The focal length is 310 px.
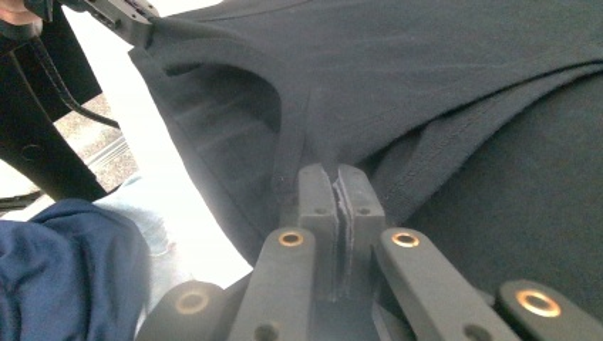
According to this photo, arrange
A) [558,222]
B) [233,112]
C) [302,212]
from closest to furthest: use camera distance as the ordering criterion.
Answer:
[302,212] → [558,222] → [233,112]

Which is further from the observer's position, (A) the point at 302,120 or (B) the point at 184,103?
(B) the point at 184,103

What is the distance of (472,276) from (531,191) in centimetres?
6.1

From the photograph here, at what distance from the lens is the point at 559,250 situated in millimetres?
136

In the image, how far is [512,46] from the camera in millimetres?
205

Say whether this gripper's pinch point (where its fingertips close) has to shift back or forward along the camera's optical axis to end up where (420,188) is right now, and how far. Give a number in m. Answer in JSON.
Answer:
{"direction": "forward", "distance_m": 0.040}

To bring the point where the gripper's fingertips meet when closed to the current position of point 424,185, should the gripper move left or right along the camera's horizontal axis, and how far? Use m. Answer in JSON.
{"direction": "right", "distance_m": 0.053}

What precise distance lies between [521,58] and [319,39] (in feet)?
0.458

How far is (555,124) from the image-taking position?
166 mm

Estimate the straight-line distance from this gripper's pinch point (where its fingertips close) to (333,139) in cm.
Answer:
6.5

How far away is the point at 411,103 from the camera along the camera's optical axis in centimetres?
18.3

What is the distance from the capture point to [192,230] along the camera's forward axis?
0.588 feet

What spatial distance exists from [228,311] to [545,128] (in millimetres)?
190

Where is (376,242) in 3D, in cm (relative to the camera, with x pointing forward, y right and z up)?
(7.5, 1.9, -1.7)

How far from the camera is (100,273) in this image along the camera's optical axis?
9.34 inches

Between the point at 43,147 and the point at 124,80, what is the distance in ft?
0.736

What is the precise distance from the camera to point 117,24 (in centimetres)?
21.7

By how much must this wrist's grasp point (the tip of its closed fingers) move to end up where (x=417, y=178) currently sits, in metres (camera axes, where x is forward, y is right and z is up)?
(0.042, 0.050, 0.004)

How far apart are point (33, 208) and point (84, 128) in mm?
442

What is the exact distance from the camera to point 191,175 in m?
0.199

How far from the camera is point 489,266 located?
0.126m

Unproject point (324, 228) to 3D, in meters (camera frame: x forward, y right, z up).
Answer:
(0.081, 0.006, -0.015)

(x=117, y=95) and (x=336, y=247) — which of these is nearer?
(x=336, y=247)

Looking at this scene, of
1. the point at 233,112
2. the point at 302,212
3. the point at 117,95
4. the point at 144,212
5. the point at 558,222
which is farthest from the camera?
the point at 144,212

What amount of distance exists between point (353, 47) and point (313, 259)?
0.669 feet

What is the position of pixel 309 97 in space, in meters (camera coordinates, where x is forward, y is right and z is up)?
(0.197, 0.006, 0.047)
